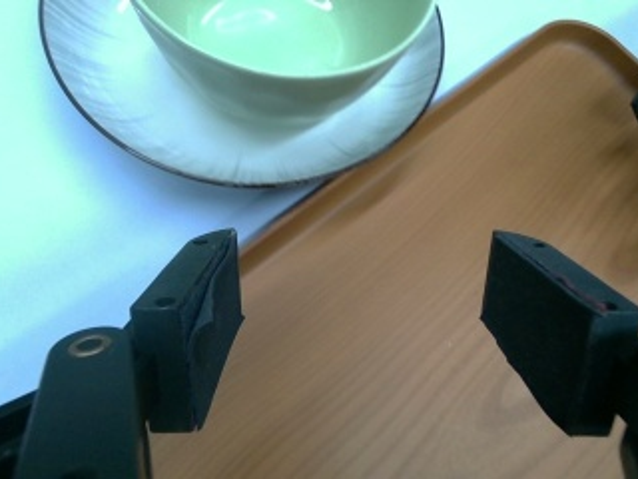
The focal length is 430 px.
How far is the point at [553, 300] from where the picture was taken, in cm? Roughly 7.6 cm.
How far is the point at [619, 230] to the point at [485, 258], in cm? Looks like 8.0 cm.
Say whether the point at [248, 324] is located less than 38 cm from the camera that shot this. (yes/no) Yes
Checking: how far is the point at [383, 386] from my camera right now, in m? Its depth is about 0.183 m.
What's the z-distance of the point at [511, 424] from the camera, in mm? Depth: 185 mm.
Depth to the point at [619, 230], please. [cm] About 22.6 cm from the camera.
